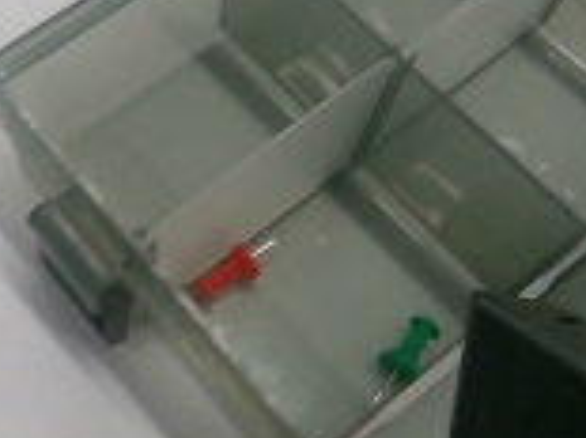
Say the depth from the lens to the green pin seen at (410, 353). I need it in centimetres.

18.0 cm

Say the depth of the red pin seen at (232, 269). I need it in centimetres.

18.0 cm

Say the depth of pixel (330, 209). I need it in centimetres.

19.7 cm

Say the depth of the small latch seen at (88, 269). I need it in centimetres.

15.2 cm

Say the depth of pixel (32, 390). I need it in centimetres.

16.7 cm

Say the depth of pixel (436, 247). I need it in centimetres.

19.7 cm

